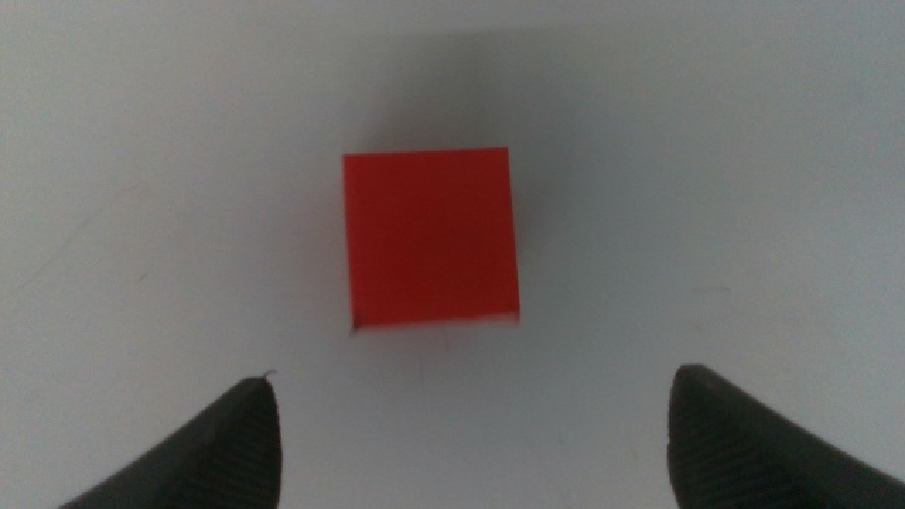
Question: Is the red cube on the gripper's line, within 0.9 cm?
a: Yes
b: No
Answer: b

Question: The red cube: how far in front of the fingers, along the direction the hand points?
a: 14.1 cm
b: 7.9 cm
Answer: b

